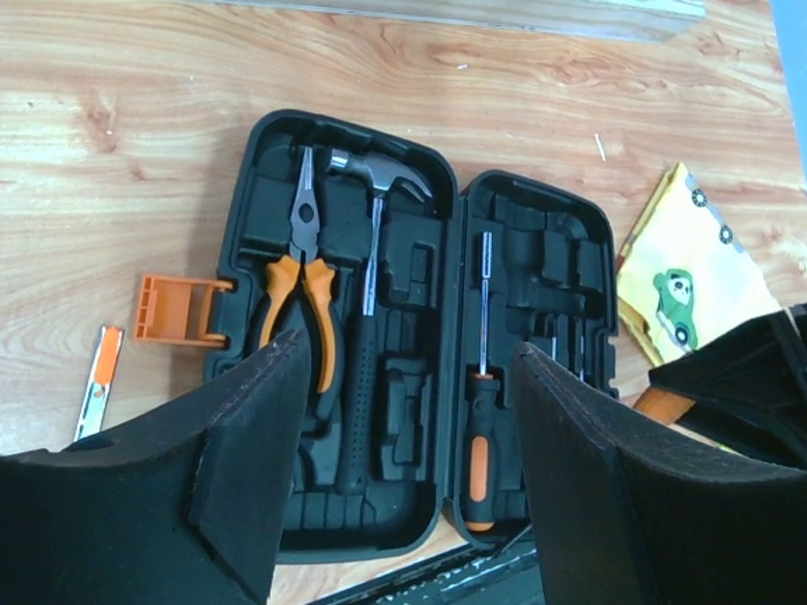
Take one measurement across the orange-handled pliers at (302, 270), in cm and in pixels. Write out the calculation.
Physical size ≈ 3.7 cm
Edges: (266, 270), (331, 270)
Size in pixels = 331 − 266 = 65 px
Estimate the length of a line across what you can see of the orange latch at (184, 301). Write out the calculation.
Physical size ≈ 3.5 cm
Edges: (179, 343), (187, 279)
Size in pixels = √((187 − 179)² + (343 − 279)²) = 64 px
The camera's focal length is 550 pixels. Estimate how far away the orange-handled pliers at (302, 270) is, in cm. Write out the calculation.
Distance = focal length × physical size ÷ size in pixels = 550 × 3.7 ÷ 65 = 31.3 cm
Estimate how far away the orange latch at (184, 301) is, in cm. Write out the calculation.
Distance = focal length × physical size ÷ size in pixels = 550 × 3.5 ÷ 64 = 30.1 cm
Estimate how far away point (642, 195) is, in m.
0.522
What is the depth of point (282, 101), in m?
0.354
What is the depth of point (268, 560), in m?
0.108
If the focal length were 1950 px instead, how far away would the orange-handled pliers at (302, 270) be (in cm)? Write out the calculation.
Distance = focal length × physical size ÷ size in pixels = 1950 × 3.7 ÷ 65 = 111.0 cm
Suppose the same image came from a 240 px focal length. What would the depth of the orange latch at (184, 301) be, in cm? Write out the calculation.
Distance = focal length × physical size ÷ size in pixels = 240 × 3.5 ÷ 64 = 13.1 cm
